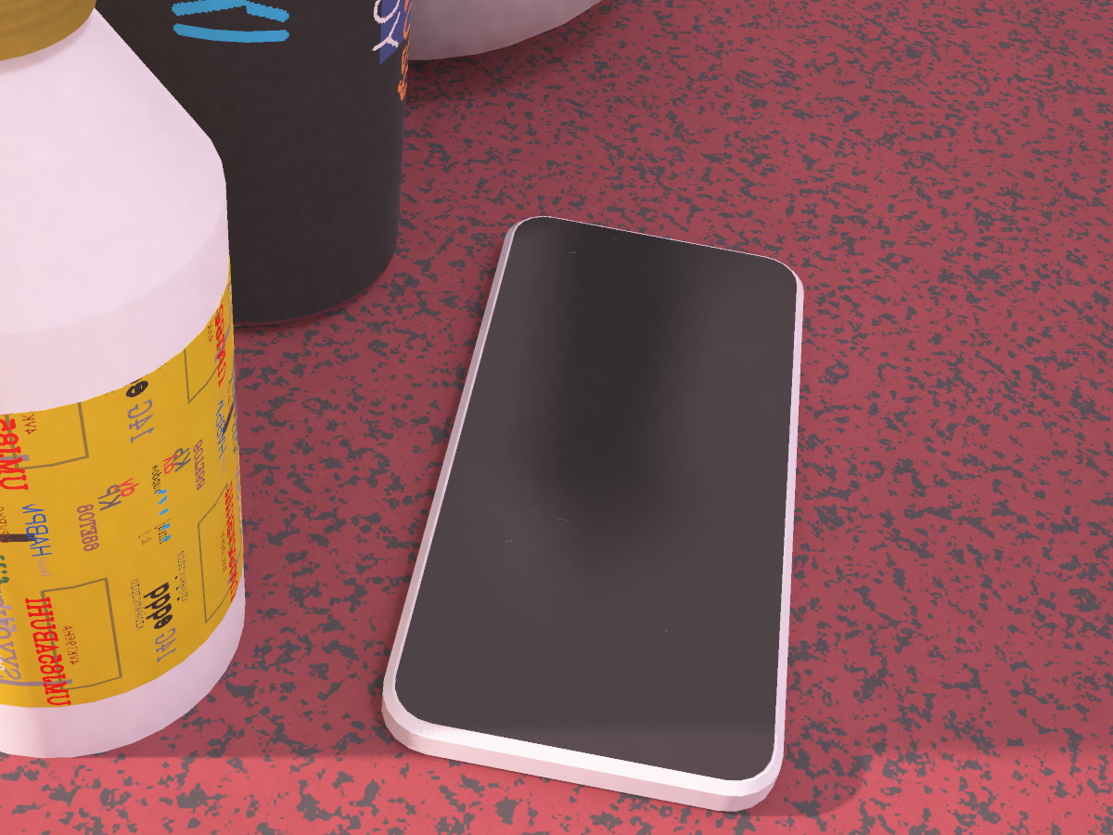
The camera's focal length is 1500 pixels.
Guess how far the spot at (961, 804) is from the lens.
26.2 cm
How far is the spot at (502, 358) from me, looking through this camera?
31.4 cm
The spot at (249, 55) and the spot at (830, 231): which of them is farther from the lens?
the spot at (830, 231)
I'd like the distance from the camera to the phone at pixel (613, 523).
28.6 cm
